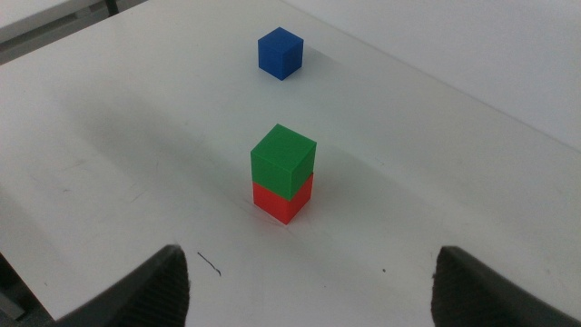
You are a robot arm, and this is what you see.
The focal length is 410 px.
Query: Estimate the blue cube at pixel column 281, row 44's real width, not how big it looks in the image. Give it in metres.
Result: Approximately 0.079 metres.
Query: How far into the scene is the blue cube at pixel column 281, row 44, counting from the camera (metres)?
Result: Approximately 0.622 metres.
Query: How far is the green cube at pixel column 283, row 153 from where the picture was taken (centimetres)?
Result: Approximately 41.4 centimetres.
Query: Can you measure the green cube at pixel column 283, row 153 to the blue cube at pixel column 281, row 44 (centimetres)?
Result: Approximately 27.0 centimetres.
